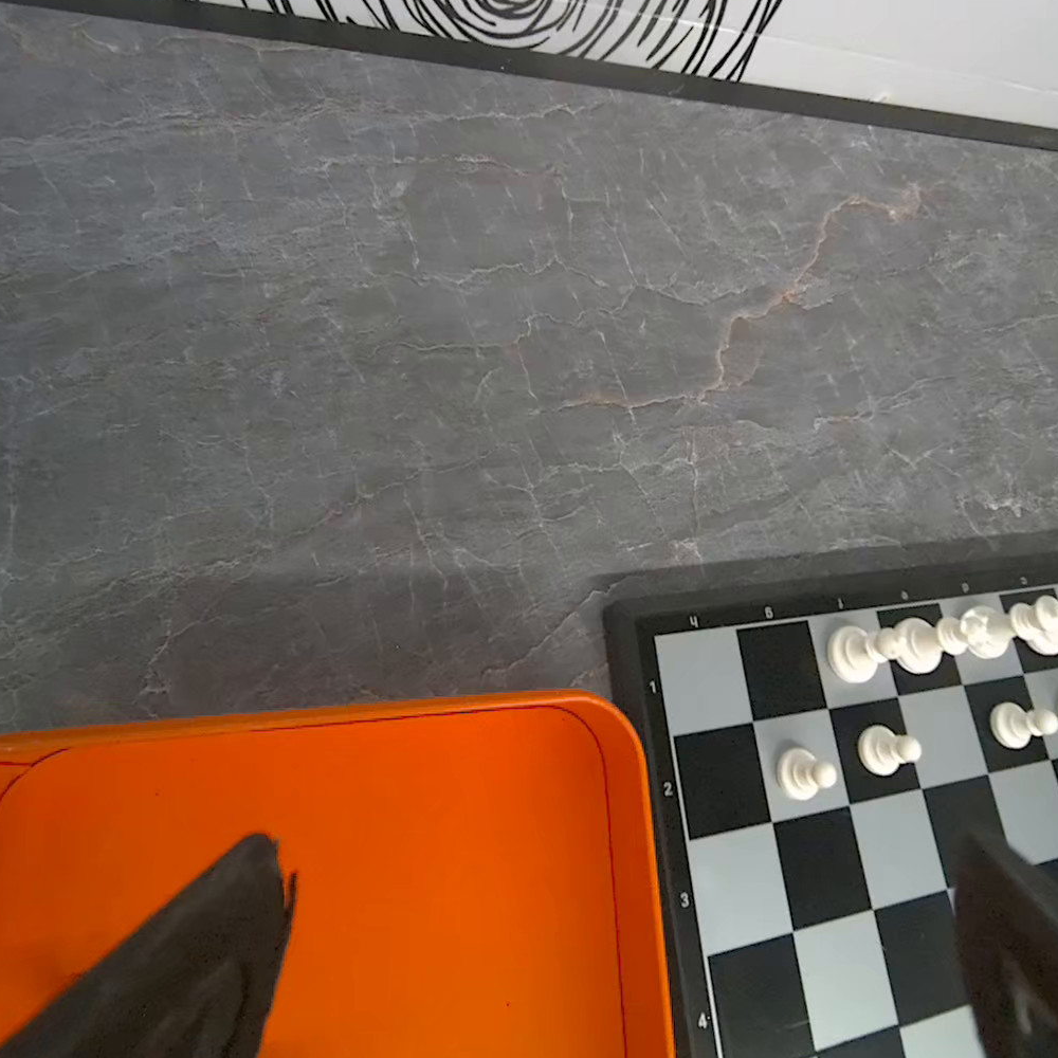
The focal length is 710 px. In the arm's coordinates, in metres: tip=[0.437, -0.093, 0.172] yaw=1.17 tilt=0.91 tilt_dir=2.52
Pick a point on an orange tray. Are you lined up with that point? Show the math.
Orange tray: at (383, 805)
Where the gripper would land if lowered straight down: (486, 827)
Gap right in the picture ≈ -0.034 m
Gap up in the picture ≈ 0.006 m
Picture right, in the arm's axes = (cos(yaw), sin(yaw)) = (cos(1.17), sin(1.17)) = (0.390, 0.921)
Picture up, in the arm's axes = (-sin(yaw), cos(yaw)) = (-0.921, 0.390)
Move = gap right × picture right + gap up × picture up = -0.034 × (0.390, 0.921) + 0.006 × (-0.921, 0.390) = (-0.019, -0.029) m
Target = tip + move = (0.437, -0.093) + (-0.019, -0.029) = (0.418, -0.122) m
Length of the move = √((-0.019)² + (-0.029)²) = 0.035 m
Lined up (within 0.02 m)? 0.035 ≥ 0.02, so no
